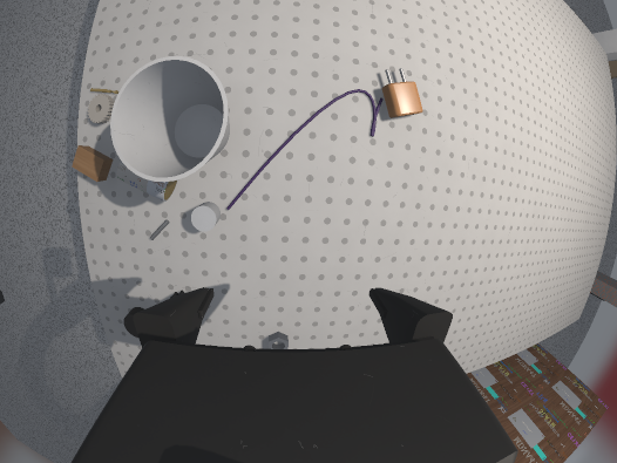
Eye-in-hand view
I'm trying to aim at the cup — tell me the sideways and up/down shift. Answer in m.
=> The planar move that aligns the end effector with the cup is 0.121 meters left and 0.118 meters up.
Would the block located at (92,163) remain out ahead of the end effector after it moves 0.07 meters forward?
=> Yep.
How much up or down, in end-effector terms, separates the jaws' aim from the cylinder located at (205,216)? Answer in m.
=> Aligning the fingers with the cylinder located at (205,216), as seen in the wrist camera, takes a vertical move of 0.017 meters up.
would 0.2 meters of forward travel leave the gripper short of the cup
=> Nope.
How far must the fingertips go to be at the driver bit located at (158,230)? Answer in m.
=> The driver bit located at (158,230) sits 0.201 meters from the gripper's fingertips.
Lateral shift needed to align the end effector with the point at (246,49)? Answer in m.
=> The TCP must translate sideways to align with the point at (246,49), by 0.045 meters left.
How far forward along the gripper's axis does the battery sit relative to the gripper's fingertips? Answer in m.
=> The remaining forward travel before the fingers are even with the battery is 0.109 meters.
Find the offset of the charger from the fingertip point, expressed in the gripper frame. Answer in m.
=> In the end effector's own frame, reaching the charger takes a move of 0.121 meters right, 0.144 meters up and 0.134 meters forward.
